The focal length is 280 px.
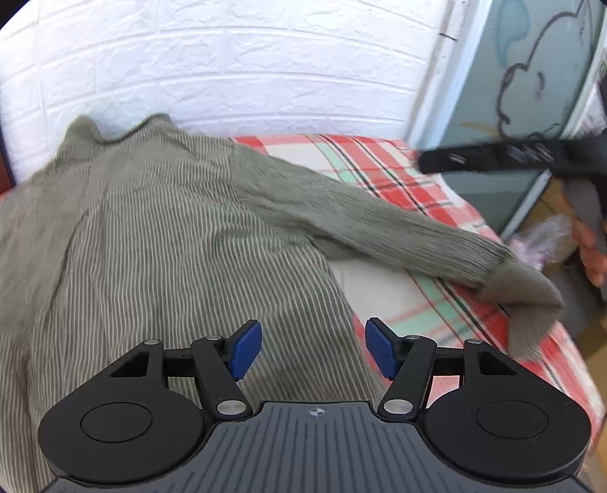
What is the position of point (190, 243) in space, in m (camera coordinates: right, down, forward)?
(-0.103, -0.012, 0.218)

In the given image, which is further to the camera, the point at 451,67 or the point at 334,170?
the point at 451,67

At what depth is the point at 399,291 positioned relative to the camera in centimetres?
26.4

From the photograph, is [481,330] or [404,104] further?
[404,104]

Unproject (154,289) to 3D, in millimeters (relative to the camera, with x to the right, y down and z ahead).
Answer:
(-125, 24, 196)

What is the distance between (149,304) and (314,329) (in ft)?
0.413

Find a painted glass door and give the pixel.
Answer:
[530, 76]

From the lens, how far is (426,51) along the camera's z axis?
1.390 feet

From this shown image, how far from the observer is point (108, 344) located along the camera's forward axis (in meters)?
0.160

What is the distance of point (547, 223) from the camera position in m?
0.959

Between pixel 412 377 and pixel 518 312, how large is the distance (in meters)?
0.252

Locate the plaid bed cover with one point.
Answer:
(380, 178)

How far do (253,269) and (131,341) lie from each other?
107 millimetres

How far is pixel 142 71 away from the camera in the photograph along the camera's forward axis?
0.282 metres

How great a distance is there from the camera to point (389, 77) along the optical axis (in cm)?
45.2

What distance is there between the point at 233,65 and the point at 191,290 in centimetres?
34.5

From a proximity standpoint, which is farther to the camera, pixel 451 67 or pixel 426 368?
pixel 451 67

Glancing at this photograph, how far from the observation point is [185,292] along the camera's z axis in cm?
19.8

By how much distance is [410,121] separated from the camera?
0.549 metres

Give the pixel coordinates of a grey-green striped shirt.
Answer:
(151, 235)
